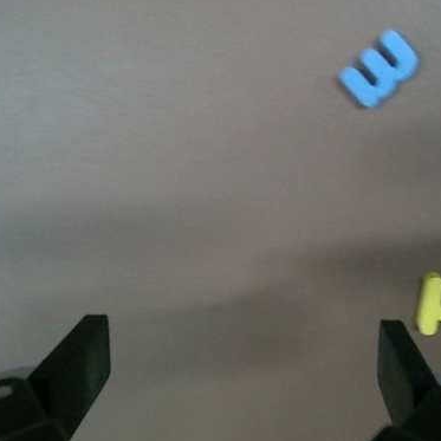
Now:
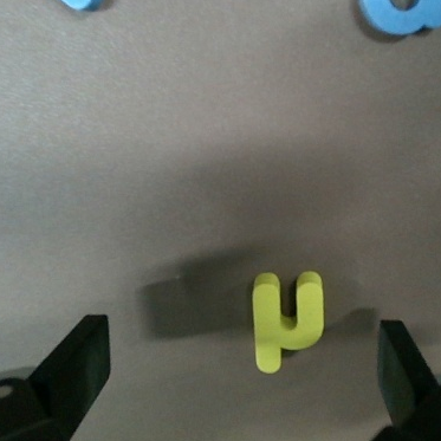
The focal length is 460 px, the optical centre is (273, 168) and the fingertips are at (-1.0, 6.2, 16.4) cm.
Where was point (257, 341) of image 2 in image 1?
[421, 314]
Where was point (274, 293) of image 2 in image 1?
out of view
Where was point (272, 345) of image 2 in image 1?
[432, 317]
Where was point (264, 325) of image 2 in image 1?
[428, 304]
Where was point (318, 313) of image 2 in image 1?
out of view
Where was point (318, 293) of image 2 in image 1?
out of view
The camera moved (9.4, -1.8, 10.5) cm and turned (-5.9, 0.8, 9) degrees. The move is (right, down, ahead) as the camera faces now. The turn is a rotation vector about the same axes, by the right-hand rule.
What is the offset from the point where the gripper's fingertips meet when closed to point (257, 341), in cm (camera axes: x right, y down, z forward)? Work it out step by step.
Same point in image 1: (421, 314)
Lens distortion: small
With the camera's turn undone = (421, 314) rotated by (5.9, -0.8, -9) degrees = (427, 240)
Shift in x = 427 - 257 = 170 px
Pixels from centre = 427 - 273 = 154 px
Depth = (focal length * move right - pixels from centre * move ahead) / shift = (460 * 9.4 - 154 * 10.5) / 170 = (4324 - 1617) / 170 = 2707 / 170 = 15.9 cm
Right of the camera = (x - centre x) * depth / focal length = (257 - 273) * 15.9 / 460 = -0.6 cm
Down from the camera = (y - centre y) * depth / focal length = (341 - 168) * 15.9 / 460 = 6.0 cm
Offset = (right, down, depth) - fingertips = (-0.6, 6.0, 15.9) - (-1.0, 6.2, 16.4) = (0.4, -0.2, -0.5) cm
Would closing now pinch that exact spot? yes
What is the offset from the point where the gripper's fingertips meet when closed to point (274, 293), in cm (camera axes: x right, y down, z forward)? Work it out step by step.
Same point in image 1: out of view, so can't triangulate
Depth by eye ≈ 14.9 cm
Right of the camera = (x - centre x) * depth / focal length = (274 - 273) * 14.9 / 460 = 0.0 cm
Down from the camera = (y - centre y) * depth / focal length = (293 - 168) * 14.9 / 460 = 4.0 cm
Offset = (right, down, depth) - fingertips = (0.0, 4.0, 14.9) - (-1.0, 6.2, 16.4) = (1.0, -2.2, -1.5) cm
Would closing now pinch that exact spot? no
